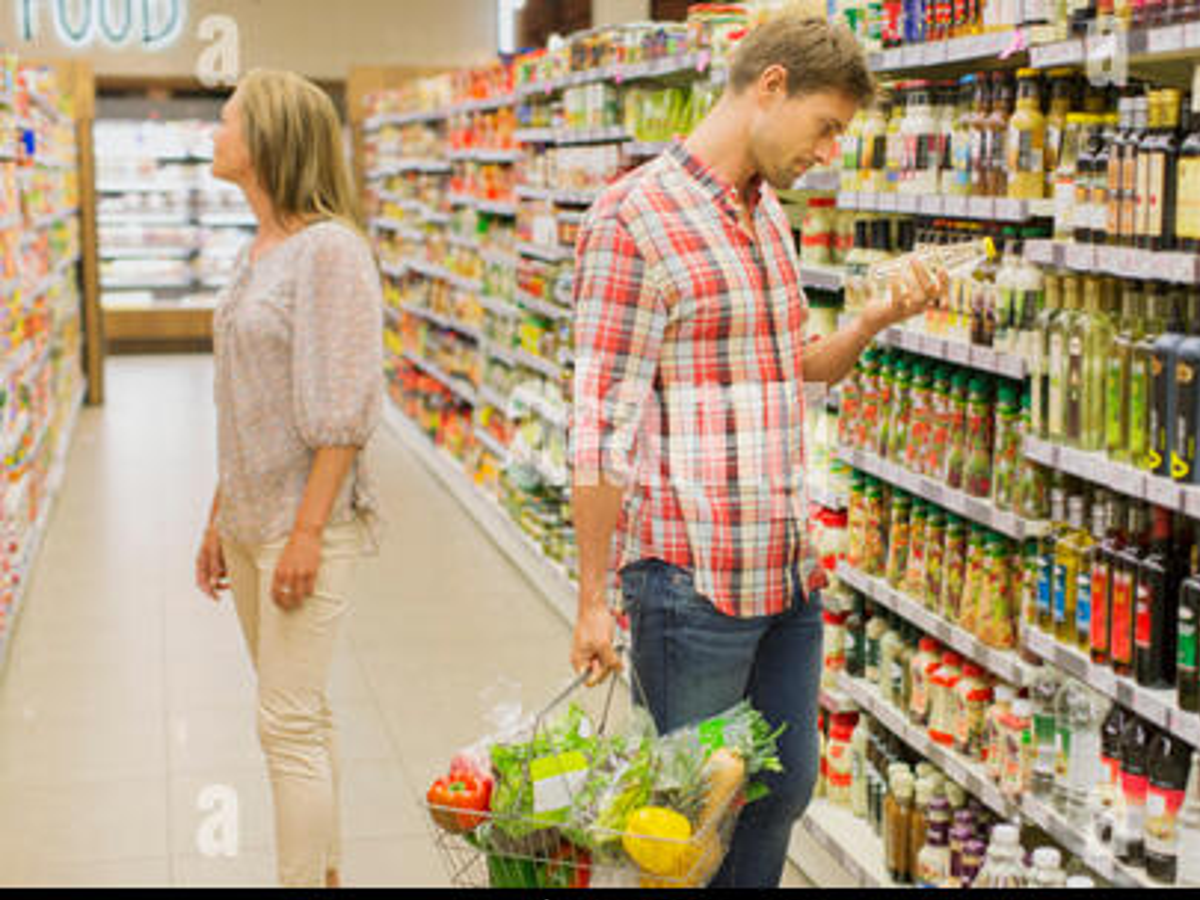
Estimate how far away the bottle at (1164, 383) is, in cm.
277.7
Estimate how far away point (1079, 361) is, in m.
3.110
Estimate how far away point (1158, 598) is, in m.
2.865
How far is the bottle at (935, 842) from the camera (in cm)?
376.8
